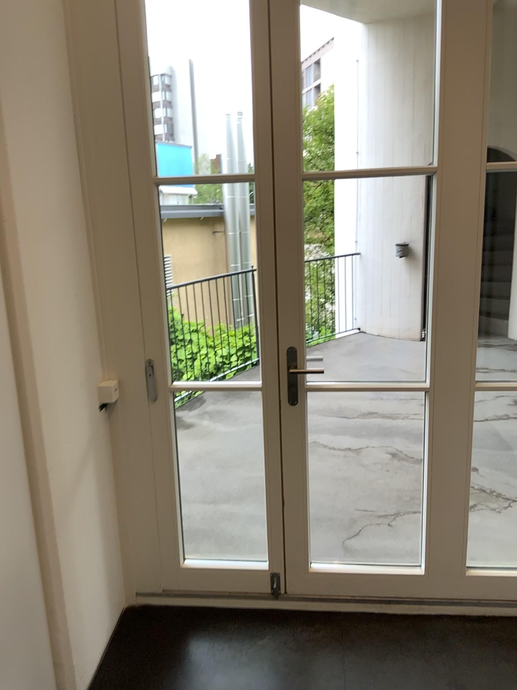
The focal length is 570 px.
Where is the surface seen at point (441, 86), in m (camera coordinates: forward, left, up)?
(1.90, -0.61, 0.83)

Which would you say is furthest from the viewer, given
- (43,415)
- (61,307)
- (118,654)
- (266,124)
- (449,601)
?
(449,601)

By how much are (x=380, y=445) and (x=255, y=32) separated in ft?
9.02

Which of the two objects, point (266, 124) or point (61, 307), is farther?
point (266, 124)

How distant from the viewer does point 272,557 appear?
7.76 feet

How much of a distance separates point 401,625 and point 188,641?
835mm

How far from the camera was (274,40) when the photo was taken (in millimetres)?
1935

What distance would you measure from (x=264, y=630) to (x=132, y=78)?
83.5 inches

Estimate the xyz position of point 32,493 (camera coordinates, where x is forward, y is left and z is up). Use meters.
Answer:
(1.74, 0.68, -0.47)

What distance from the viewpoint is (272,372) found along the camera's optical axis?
218 centimetres

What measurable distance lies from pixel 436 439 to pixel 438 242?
74 centimetres

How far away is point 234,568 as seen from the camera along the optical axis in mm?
2393

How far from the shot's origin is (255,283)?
2115 millimetres

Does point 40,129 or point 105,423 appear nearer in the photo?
point 40,129

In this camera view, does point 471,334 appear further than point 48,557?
Yes

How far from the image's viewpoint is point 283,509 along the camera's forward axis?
7.55ft

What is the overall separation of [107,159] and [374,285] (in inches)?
123

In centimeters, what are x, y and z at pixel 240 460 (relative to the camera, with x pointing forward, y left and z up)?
(370, 11, -79)

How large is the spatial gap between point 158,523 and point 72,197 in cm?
133

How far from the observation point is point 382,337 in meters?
4.82

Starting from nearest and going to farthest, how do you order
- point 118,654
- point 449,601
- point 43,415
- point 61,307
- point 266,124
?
point 43,415 < point 61,307 < point 266,124 < point 118,654 < point 449,601

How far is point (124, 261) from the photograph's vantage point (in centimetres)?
214

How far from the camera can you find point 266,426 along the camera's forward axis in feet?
7.29
